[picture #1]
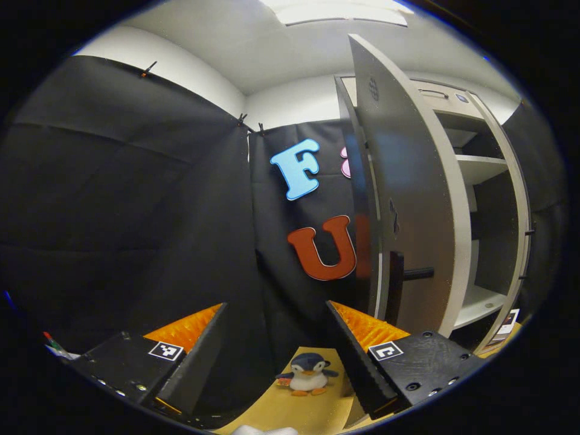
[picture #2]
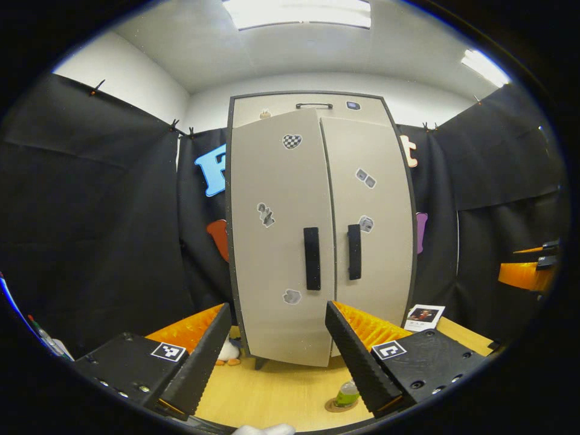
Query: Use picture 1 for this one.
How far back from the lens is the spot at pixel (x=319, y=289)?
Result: The spot at pixel (x=319, y=289) sits about 99.8 centimeters away.
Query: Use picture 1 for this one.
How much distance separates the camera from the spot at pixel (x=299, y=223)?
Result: 103.5 centimeters, roughly.
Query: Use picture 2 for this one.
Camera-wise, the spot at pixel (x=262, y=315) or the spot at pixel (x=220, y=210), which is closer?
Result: The spot at pixel (x=262, y=315) is the nearer one.
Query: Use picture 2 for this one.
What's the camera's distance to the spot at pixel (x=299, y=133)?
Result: The spot at pixel (x=299, y=133) sits about 43.7 centimeters away.
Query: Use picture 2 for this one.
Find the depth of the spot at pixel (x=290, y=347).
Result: I'd estimate 41.8 centimeters.
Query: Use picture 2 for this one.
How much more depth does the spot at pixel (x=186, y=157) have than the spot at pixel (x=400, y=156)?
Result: Looks like 65.8 centimeters.
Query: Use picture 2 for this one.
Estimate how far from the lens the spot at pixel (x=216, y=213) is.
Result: It's about 112.8 centimeters away.
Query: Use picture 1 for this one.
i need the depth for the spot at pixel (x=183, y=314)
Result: Looks like 55.1 centimeters.
